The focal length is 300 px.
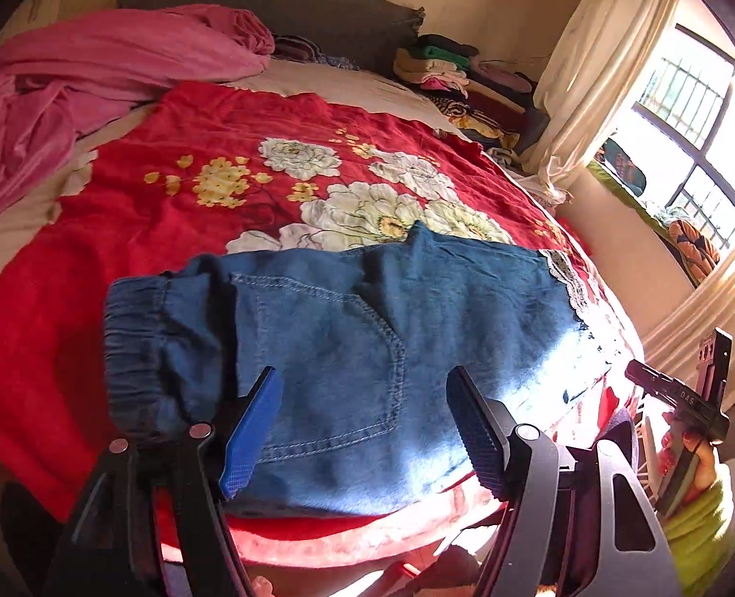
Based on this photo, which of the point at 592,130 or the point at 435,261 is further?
the point at 592,130

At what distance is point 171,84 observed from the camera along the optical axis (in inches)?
16.92

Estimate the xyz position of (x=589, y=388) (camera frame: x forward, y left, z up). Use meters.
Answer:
(0.268, -0.260, -0.104)

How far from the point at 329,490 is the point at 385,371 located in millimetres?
88

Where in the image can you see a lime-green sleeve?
(699, 529)

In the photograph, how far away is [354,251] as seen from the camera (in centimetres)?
25.2

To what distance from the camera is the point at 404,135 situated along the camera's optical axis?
0.608 metres

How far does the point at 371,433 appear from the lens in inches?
6.45

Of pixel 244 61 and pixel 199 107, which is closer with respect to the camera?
pixel 199 107

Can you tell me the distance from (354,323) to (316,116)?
0.506 meters

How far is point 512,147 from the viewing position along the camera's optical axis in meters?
1.684

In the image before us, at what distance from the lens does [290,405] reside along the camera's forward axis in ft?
0.488

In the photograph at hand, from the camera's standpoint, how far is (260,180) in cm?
30.1

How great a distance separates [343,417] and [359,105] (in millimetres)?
888

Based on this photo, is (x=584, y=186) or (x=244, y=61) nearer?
(x=244, y=61)

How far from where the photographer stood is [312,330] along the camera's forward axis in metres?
0.182

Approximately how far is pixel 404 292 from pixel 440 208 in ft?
0.695

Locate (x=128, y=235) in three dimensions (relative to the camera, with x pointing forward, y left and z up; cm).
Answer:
(19.4, 20.6, 5.5)
